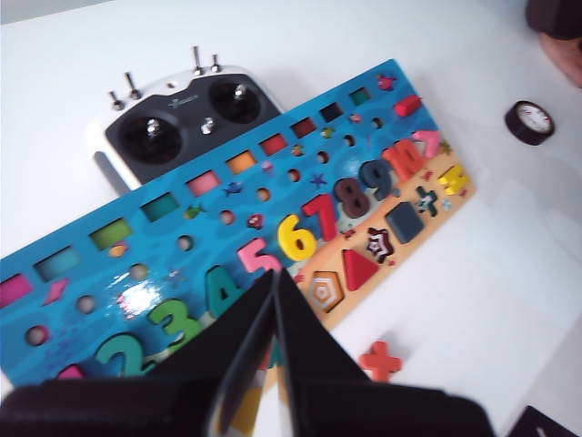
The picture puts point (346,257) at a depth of 13.5 in.
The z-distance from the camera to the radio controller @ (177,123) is 13.1 in.
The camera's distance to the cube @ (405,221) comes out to 15.0 in.
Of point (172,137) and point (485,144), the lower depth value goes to point (172,137).
